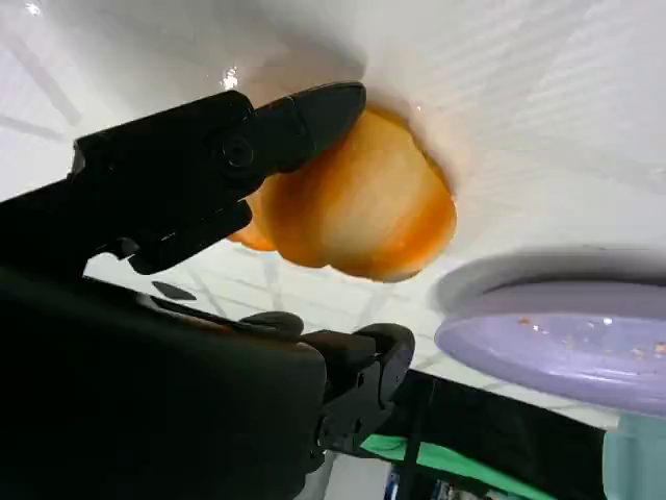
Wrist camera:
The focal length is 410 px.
Input: How far into the scene is pixel (3, 169), counting from the camera?
Output: Roughly 26.3 cm.
Input: distance camera pixel (486, 83)
Output: Roughly 10.7 cm.
Input: I want the one farther from the camera, pixel (488, 296) or pixel (507, 328).
Output: Pixel (507, 328).
Input: distance from camera to pixel (318, 29)?
Output: Roughly 10.6 cm.
Input: Need depth of pixel (52, 113) from the camera.
Output: Roughly 18.2 cm.
Input: From the camera, how far is pixel (16, 116)?
Output: Roughly 19.3 cm.
Input: Pixel (507, 328) to pixel (16, 116), how far?
Output: Roughly 29.0 cm.
